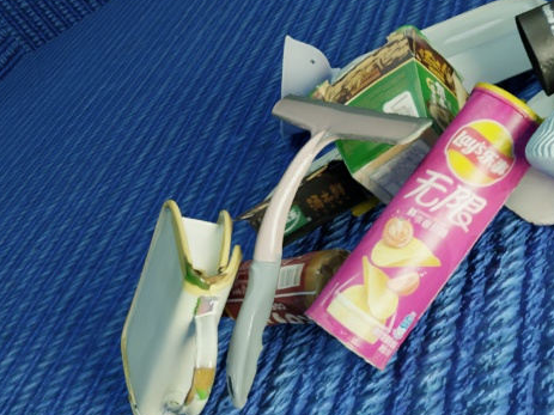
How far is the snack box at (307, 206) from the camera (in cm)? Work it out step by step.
Edge pixels: (253, 228), (344, 162)
Real size parallel to the image plane ≈ 10.4 cm
Apparent size = √((344 − 253)² + (228 − 162)²) = 112 px
Focal length ≈ 1100 px
Distance = focal length × real size / apparent size = 1100 × 10.4 / 112 = 102.1 cm
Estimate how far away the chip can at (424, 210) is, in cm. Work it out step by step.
Edge pixels: (522, 101), (344, 344)
Real size parallel to the image plane ≈ 21.7 cm
Apparent size = √((522 − 344)² + (344 − 101)²) = 301 px
Distance = focal length × real size / apparent size = 1100 × 21.7 / 301 = 79.3 cm
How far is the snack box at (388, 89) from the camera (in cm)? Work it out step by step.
Edge pixels: (341, 156), (458, 73)
Real size parallel to the image plane ≈ 12.0 cm
Apparent size = √((458 − 341)² + (156 − 73)²) = 143 px
Distance = focal length × real size / apparent size = 1100 × 12.0 / 143 = 92.3 cm
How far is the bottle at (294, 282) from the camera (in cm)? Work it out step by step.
Edge pixels: (224, 314), (348, 252)
Real size parallel to the image plane ≈ 11.5 cm
Apparent size = √((348 − 224)² + (314 − 252)²) = 139 px
Distance = focal length × real size / apparent size = 1100 × 11.5 / 139 = 91.0 cm
